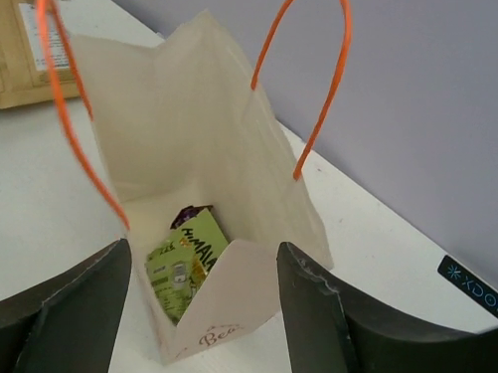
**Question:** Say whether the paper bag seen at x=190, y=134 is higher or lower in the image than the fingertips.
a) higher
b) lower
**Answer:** a)

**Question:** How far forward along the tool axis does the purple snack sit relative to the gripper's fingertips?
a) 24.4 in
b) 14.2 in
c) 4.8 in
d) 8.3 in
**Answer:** d)

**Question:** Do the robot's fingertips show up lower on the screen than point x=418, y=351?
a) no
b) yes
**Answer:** a)

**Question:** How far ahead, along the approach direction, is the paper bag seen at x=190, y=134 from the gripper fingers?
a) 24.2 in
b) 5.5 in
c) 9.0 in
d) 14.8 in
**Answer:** c)

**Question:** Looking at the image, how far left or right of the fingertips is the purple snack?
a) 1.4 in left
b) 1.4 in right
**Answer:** a)

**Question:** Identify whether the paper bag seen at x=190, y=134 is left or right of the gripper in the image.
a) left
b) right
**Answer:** a)

